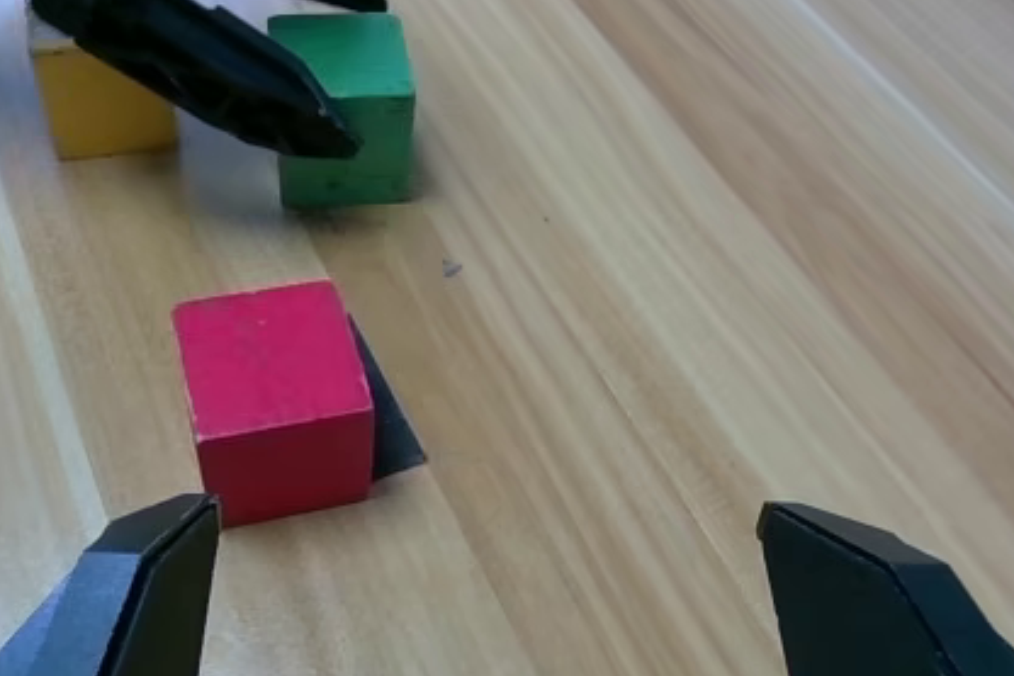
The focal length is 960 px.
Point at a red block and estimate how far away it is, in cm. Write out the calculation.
Location: (273, 370)
Edges: (260, 291), (300, 511)
Span in pixels = sqrt((300 - 260)^2 + (511 - 291)^2) = 224 px
Actual span ≈ 5.3 cm
Distance = focal length * actual span / span in pixels = 960 * 5.3 / 224 = 22.7 cm
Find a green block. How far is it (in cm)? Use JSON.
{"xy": [356, 49], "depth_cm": 27.6}
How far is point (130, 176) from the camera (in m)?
0.30
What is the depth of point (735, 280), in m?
0.29
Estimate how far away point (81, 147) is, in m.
0.29
